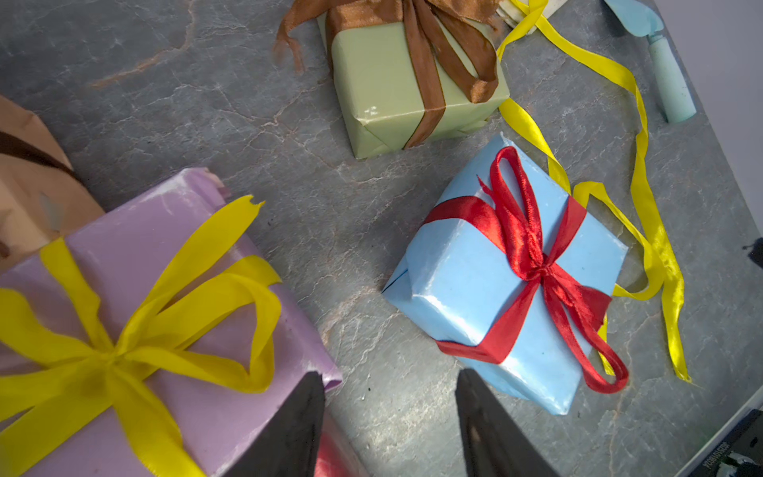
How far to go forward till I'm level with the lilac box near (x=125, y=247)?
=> 5.1 centimetres
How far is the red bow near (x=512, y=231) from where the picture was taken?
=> 16.8 centimetres
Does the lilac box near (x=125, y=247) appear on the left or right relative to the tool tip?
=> left
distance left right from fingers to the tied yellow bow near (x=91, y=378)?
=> left: 12.7 centimetres
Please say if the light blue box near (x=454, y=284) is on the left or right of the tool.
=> right
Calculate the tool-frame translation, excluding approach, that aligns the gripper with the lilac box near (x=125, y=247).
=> left: 12.6 centimetres, up: 2.4 centimetres
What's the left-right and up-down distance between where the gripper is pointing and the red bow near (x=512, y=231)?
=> right: 8.1 centimetres, up: 1.4 centimetres
